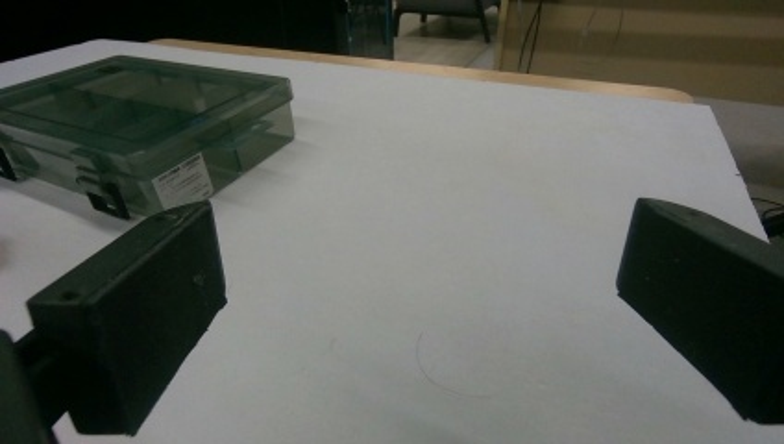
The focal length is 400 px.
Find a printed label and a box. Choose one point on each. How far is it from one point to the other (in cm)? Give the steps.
Printed label: at (183, 184), depth ≈ 23.5 cm
Box: at (137, 130), depth ≈ 24.3 cm
Offset across the image ≈ 4.7 cm
Depth offset = 24.3 - 23.5 = 0.8 cm
Distance = √(offset across the image² + depth offset²) = √(4.7² + 0.8²) = 4.8 cm
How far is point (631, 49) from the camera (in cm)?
127.9
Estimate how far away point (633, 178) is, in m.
0.256
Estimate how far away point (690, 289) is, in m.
0.074
